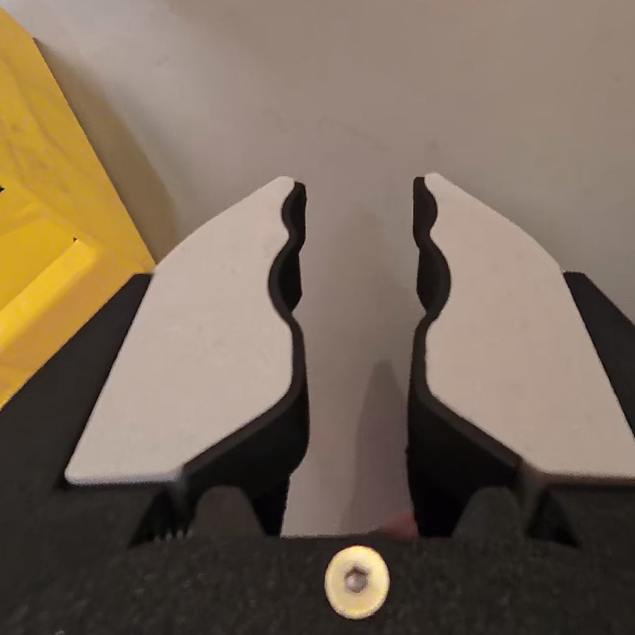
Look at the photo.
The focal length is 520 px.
Tell me how far into the scene the spot at pixel (x=75, y=113) sits, measured from the camera. Answer in centimetres. Answer in JSON.
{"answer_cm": 32.2}
Is the grey desk near (x=584, y=4) less than 10 centimetres from the camera? Answer in JSON.
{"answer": false}
Which one's nearer, the spot at pixel (x=463, y=249) or the spot at pixel (x=463, y=24)? Answer in JSON.
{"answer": "spot at pixel (x=463, y=249)"}
The spot at pixel (x=75, y=113) from the spot at pixel (x=171, y=23), distance? Answer in centimetres. Answer in JSON.
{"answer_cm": 8.3}
closer to camera: the spot at pixel (x=494, y=416) or the spot at pixel (x=7, y=218)? Answer in JSON.
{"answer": "spot at pixel (x=494, y=416)"}
